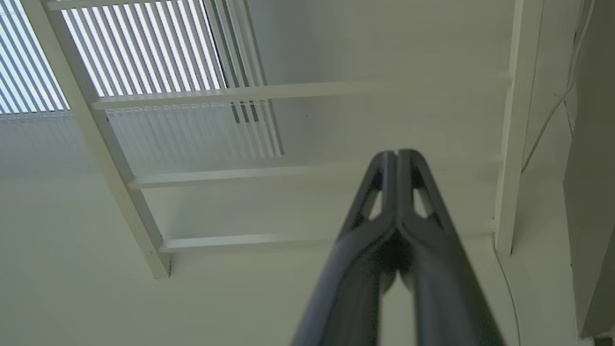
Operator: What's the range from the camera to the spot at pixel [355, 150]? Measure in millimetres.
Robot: 1106
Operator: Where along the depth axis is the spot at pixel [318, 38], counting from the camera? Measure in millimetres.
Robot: 1004
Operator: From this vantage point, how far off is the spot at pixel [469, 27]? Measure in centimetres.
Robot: 93.1
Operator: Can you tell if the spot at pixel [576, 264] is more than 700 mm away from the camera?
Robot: Yep
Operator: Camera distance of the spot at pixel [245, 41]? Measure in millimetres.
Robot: 899
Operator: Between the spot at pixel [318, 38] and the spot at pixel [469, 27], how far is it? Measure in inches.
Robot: 14.1
